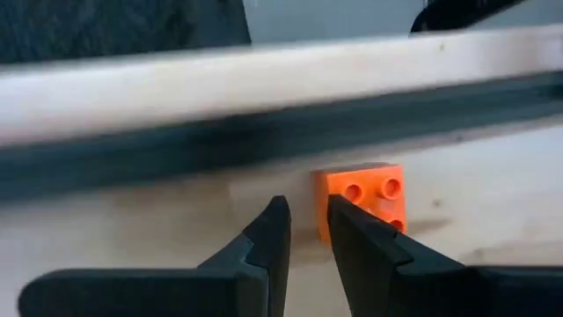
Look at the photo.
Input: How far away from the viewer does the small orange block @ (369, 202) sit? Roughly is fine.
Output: Roughly 4 inches.
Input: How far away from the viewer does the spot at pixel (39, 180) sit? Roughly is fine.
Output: Roughly 4 inches.
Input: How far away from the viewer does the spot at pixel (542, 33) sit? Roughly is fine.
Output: Roughly 5 inches.
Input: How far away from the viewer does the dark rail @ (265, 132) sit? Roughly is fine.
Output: Roughly 5 inches.
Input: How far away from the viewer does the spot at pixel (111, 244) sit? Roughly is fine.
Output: Roughly 5 inches.
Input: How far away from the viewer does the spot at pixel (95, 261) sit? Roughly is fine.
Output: Roughly 4 inches.
